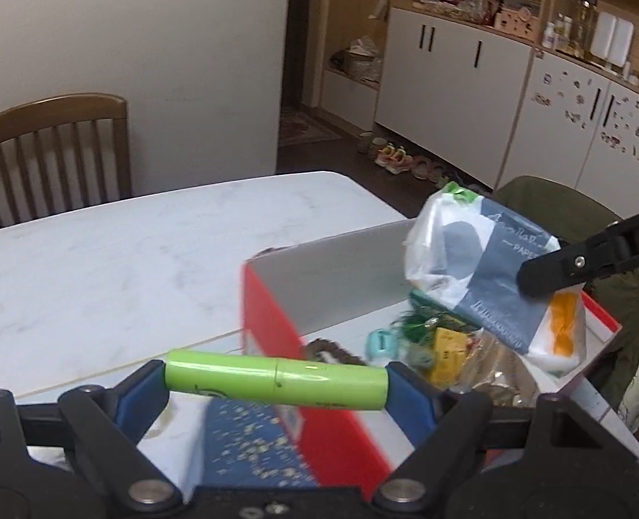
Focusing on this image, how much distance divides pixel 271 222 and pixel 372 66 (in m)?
2.413

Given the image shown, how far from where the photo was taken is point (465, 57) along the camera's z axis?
1.983 meters

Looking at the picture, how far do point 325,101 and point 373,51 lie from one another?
0.612 metres

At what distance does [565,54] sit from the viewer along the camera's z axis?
5.168ft

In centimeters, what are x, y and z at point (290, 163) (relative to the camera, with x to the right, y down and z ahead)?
(-16.4, -55.9, 245.7)

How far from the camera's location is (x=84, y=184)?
1.028 m

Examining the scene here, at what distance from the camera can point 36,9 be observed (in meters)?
0.774

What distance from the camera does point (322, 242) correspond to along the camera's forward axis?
0.357m

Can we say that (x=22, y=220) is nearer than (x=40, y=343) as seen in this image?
No

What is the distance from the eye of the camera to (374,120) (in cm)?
271.3

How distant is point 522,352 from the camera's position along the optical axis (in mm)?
189

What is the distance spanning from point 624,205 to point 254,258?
5.989ft

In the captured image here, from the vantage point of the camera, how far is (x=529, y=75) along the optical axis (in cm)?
171.5

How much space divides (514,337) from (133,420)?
0.171 metres

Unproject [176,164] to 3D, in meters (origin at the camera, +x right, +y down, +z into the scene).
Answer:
(-0.452, -0.305, 1.290)

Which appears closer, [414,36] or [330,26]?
[414,36]

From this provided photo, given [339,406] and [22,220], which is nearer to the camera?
[339,406]

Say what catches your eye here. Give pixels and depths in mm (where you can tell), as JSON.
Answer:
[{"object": "table", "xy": [59, 268], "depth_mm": 441}, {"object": "red-and-white box", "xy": [283, 313]}, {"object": "green tube", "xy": [275, 382], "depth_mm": 143}, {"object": "chair", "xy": [53, 153], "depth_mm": 959}]
